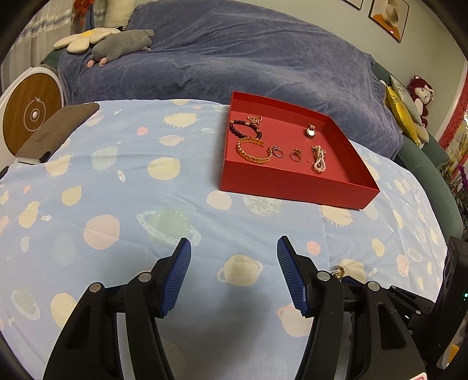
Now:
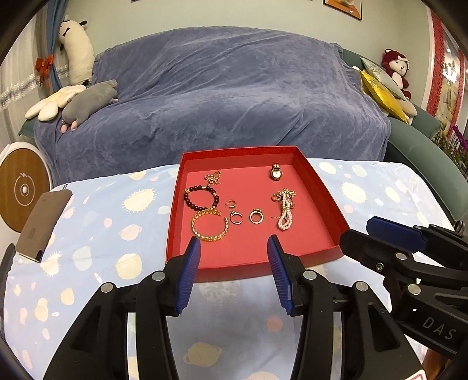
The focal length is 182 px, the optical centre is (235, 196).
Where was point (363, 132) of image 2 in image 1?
[377, 138]
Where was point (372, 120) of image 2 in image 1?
[387, 131]
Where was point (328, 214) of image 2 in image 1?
[353, 172]
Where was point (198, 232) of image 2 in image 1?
[244, 151]
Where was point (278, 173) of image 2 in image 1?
[312, 132]
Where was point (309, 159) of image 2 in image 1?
hidden
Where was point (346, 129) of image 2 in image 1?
[363, 130]
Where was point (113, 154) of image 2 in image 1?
[138, 95]
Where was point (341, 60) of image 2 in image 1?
[371, 71]
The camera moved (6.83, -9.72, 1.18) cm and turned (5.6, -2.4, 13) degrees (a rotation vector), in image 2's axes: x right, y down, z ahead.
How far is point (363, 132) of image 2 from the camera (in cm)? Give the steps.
Match in image 1: (377, 138)
Lens distortion: too large to triangulate
Depth ≈ 79.9 cm
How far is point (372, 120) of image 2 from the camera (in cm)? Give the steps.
Match in image 1: (387, 131)
Lens distortion: too large to triangulate
Depth ≈ 79.4 cm
